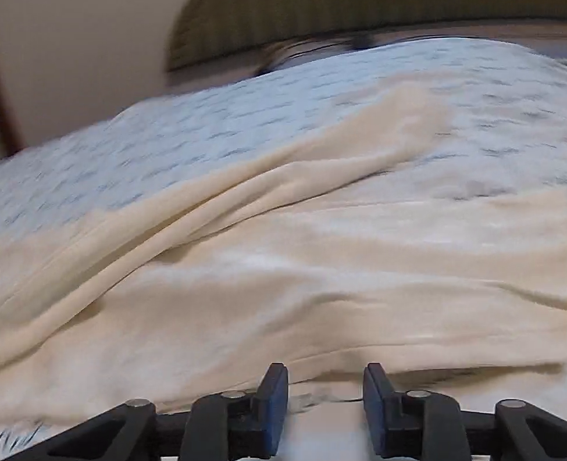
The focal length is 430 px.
<question>Distance of the surface at <411, 443> from the lens, in metres?</question>
<answer>0.08 m</answer>
<question>Of the two, the surface at <108, 6> and the surface at <14, 149>, which is closest to the camera?</question>
<answer>the surface at <108, 6></answer>
<question>depth of the surface at <146, 54>
Give it in metres.</question>
<answer>1.42 m</answer>
